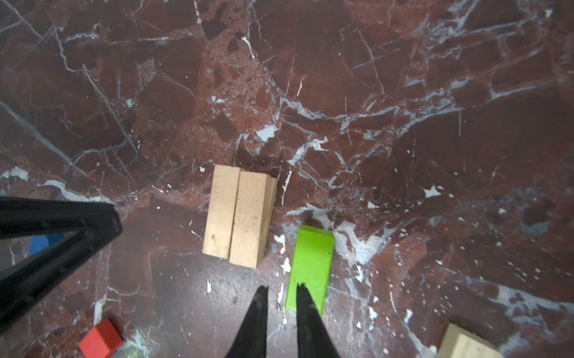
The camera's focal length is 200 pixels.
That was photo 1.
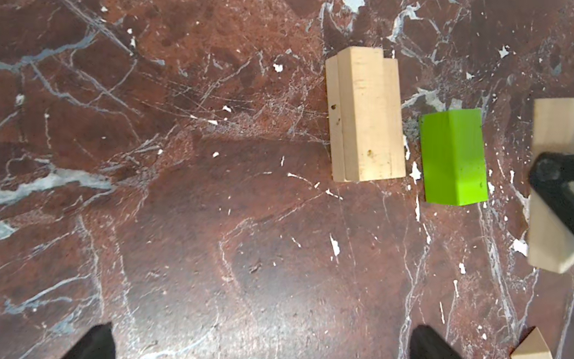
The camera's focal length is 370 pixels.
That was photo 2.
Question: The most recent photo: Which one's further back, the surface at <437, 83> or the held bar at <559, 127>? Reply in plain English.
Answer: The surface at <437, 83> is the more distant one.

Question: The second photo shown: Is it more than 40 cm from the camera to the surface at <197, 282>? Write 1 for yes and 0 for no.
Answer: 0

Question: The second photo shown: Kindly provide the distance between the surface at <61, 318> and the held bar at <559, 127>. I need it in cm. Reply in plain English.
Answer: Around 25.0 cm, point to point.

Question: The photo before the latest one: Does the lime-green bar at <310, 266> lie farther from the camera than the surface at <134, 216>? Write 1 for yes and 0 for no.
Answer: 0

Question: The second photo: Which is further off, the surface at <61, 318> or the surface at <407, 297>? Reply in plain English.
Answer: The surface at <407, 297> is more distant.

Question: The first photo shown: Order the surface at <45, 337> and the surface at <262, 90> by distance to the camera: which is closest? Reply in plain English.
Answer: Pretty sure it's the surface at <262, 90>.

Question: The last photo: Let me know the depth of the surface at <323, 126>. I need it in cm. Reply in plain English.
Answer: Looks like 24.1 cm.

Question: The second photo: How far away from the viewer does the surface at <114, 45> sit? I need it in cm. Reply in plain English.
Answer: Approximately 18.1 cm.

